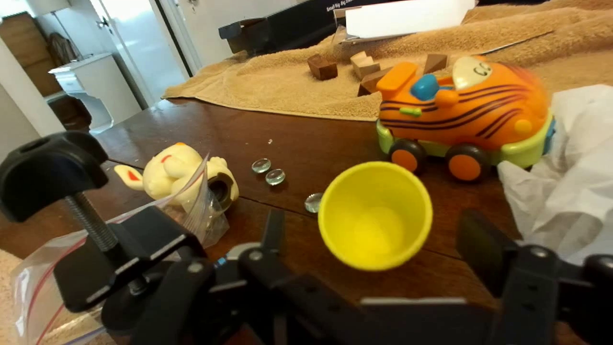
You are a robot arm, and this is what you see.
> Give an estimate of the distance between the worktop at (311,139) and the orange toy car at (471,110).
a) 17 cm b) 38 cm c) 174 cm d) 81 cm
a) 17 cm
> The worktop at (311,139) further away than the orange toy car at (471,110)?
a) Yes b) No
a) Yes
> What's the distance from my viewpoint to the point at (1,130)?
a) 57 cm b) 226 cm c) 142 cm d) 90 cm
c) 142 cm
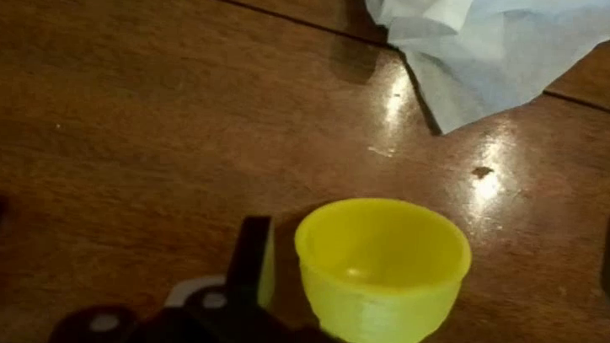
> Give an estimate of the distance between the yellow cup at (381,302) and the point at (112,174).
a) 18 cm b) 11 cm
b) 11 cm
> The point at (564,40) further away than the yellow cup at (381,302)?
a) Yes b) No
a) Yes
> What's the distance from my viewpoint to the point at (105,185)?
a) 23 cm b) 10 cm c) 15 cm
a) 23 cm
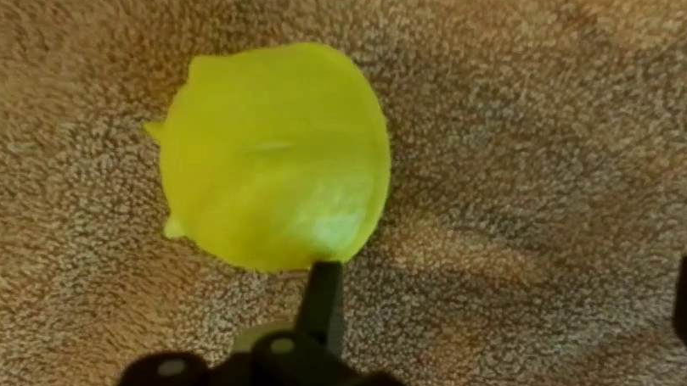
> Give an estimate of the distance between the point at (615,271) and the tan towel at (571,100).
a) 21 cm b) 11 cm c) 6 cm d) 40 cm
c) 6 cm
> What's the distance from my viewpoint to the tan towel at (571,100)?
a) 6 cm b) 10 cm c) 18 cm
c) 18 cm
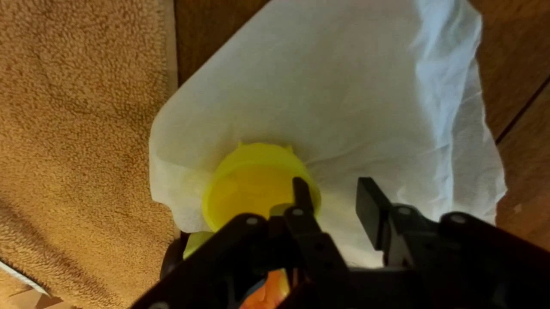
> Give an estimate of the distance between the crumpled white sheet at (335,94) and the point at (223,61). Round it.
6 cm
> What's the distance from my viewpoint to the round yellow cup at (247,189)?
a) 25 cm b) 17 cm c) 11 cm
b) 17 cm
